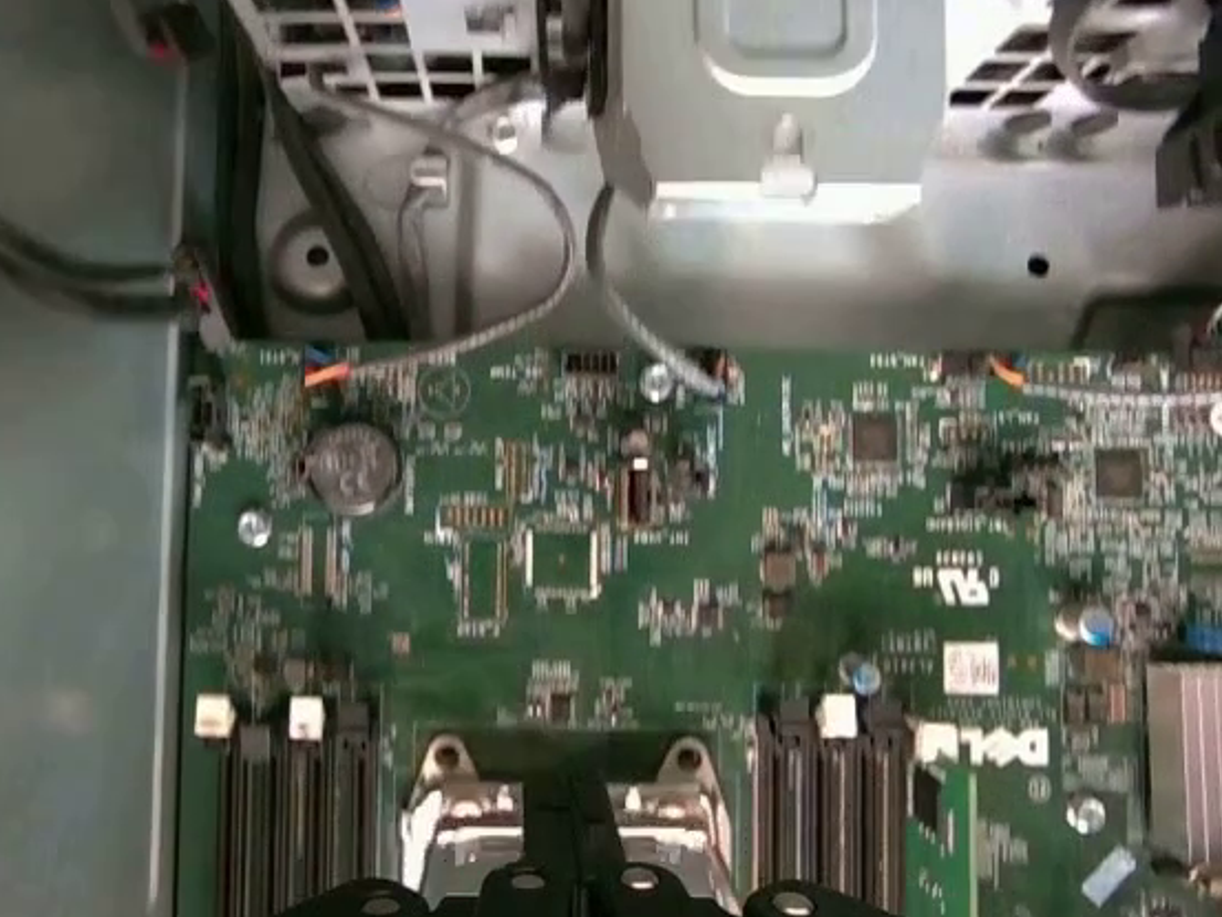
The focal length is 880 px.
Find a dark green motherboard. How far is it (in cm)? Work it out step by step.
Location: (524, 542)
Endpoints: (185, 646), (1149, 662)
Size in pixels = √((1149 - 185)² + (662 - 646)²) = 964 px
True size ≈ 22.7 cm
Distance = focal length × true size / size in pixels = 880 × 22.7 / 964 = 20.7 cm
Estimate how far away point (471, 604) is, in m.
0.206
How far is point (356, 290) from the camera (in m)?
0.220
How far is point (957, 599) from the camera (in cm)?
20.5
